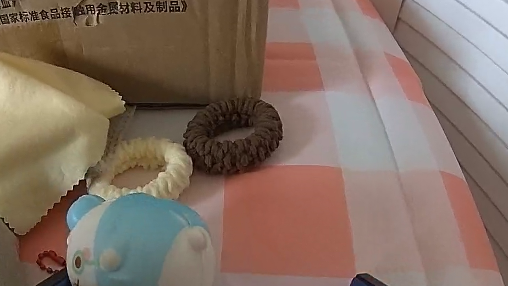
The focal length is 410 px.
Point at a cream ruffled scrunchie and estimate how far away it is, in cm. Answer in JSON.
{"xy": [150, 154], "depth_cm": 18.5}
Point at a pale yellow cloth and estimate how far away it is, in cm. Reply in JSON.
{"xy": [26, 129], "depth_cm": 15.7}
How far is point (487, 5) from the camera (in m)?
0.24
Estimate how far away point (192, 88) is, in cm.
20.4
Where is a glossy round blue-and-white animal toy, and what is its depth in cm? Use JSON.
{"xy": [142, 260], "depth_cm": 10.5}
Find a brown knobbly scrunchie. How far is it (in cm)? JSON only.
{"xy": [211, 157], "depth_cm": 18.1}
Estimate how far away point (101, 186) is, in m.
0.17
